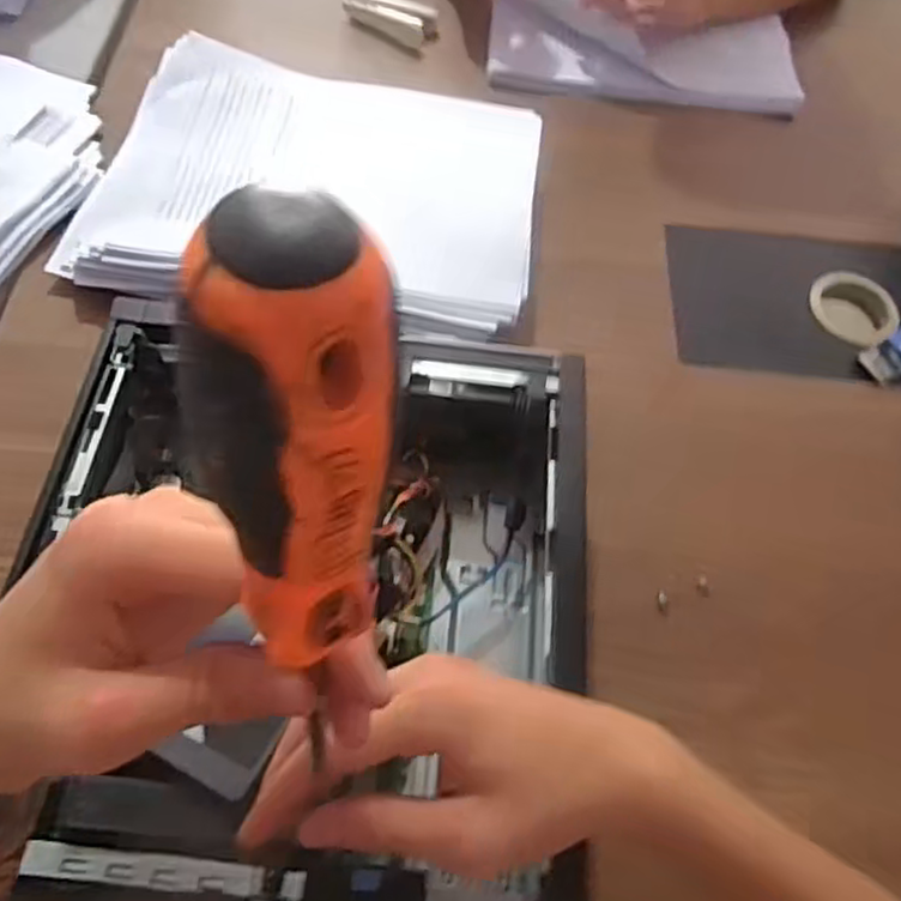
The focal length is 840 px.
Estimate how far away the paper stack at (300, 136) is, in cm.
63.5
